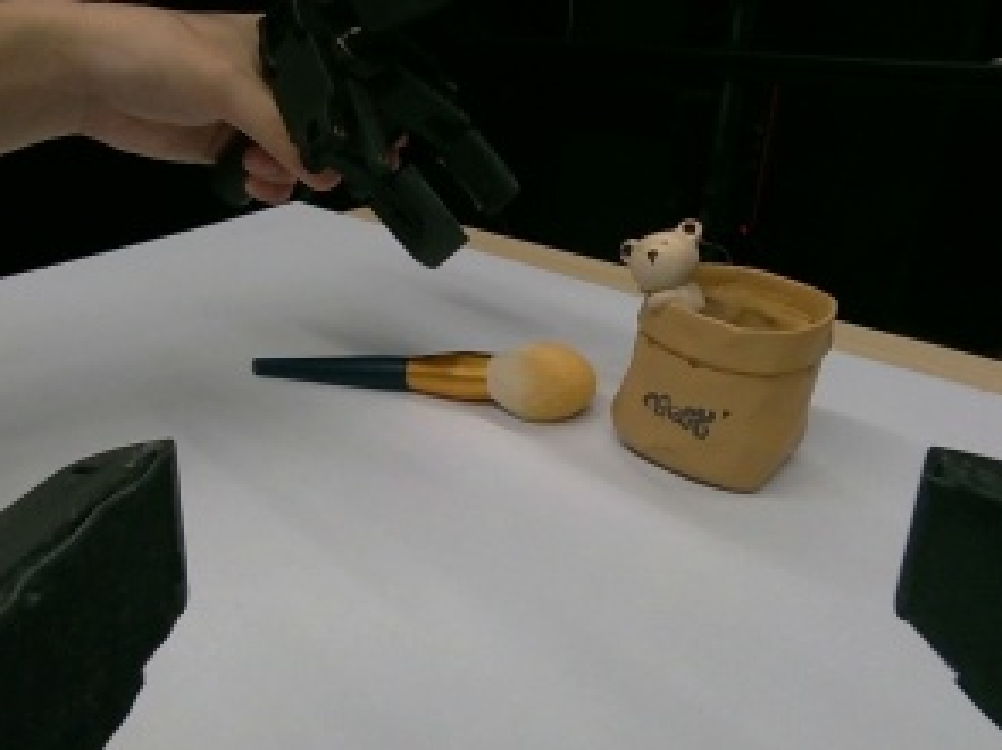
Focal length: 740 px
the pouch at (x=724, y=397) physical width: 0.07 meters.
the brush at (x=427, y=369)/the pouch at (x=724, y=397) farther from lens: The brush.
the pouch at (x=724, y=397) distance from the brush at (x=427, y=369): 0.15 meters.
